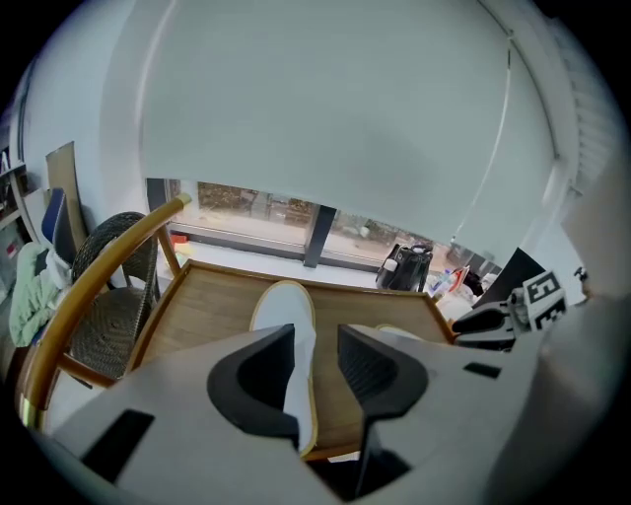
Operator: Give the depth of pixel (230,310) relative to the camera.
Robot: The depth is 9.1 in.
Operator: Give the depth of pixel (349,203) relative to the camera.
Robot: The depth is 23.1 in.
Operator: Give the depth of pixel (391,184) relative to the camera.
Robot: The depth is 21.7 in.
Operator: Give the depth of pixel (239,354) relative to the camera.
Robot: The depth is 2.4 in.
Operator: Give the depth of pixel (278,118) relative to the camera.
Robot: The depth is 15.5 in.
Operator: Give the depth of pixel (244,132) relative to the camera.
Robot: The depth is 15.9 in.
